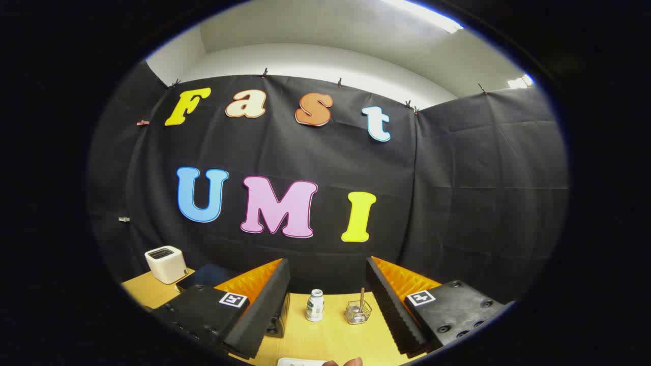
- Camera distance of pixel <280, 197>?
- 0.771 metres
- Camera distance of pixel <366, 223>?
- 0.874 metres
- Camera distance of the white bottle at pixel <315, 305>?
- 0.408 metres
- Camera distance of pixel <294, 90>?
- 0.811 metres
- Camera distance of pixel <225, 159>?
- 0.709 metres
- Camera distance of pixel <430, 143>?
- 0.935 metres
